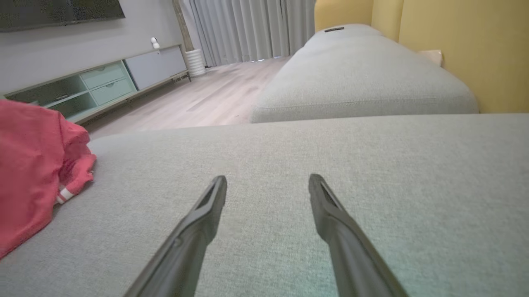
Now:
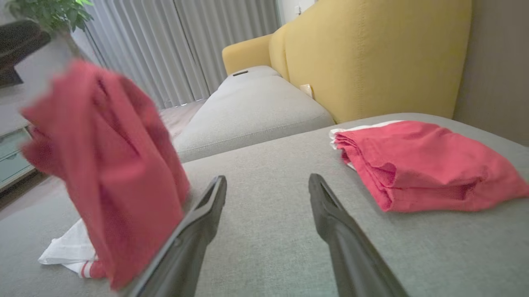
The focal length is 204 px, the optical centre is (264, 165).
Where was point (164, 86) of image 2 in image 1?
[246, 38]
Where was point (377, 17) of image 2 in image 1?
out of view
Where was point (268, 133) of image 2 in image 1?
[382, 105]
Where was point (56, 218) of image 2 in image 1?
[138, 154]
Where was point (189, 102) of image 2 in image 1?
[266, 58]
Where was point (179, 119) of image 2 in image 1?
[255, 74]
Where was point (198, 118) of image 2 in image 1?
[287, 73]
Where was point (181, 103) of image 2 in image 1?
[258, 58]
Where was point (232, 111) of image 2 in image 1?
[332, 69]
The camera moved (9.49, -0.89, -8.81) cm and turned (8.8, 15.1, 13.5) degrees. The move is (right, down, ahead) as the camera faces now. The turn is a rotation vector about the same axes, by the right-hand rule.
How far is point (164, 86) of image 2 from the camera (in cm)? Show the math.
Same point in image 1: (246, 38)
Lens distortion: small
With the camera's turn undone = (246, 38) rotated by (-8.8, -15.1, -13.5) degrees = (167, 84)
Shift in x = 167 − 164 = 3 px, too small to triangulate
Depth ≈ 351.1 cm
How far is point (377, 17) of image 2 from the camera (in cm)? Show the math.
Same point in image 1: out of view, so can't triangulate
Depth ≈ 43.9 cm
